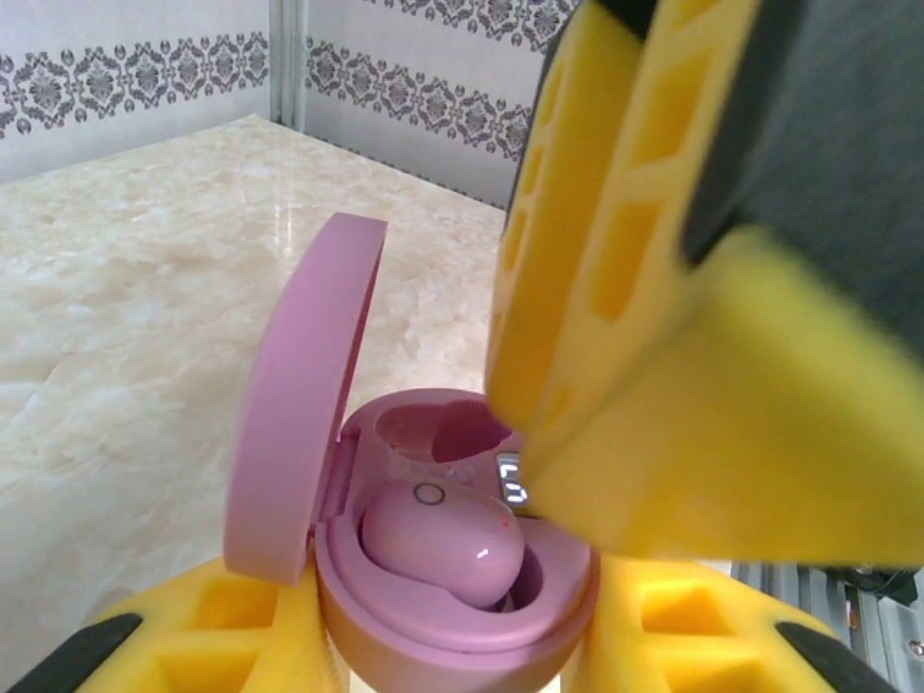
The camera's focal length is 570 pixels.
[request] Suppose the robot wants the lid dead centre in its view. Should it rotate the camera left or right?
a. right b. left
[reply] b
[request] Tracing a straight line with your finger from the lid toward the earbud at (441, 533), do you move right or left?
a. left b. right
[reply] b
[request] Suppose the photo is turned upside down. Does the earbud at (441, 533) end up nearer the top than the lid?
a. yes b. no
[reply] a
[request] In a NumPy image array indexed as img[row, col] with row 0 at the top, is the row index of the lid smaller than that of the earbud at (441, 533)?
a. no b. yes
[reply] b
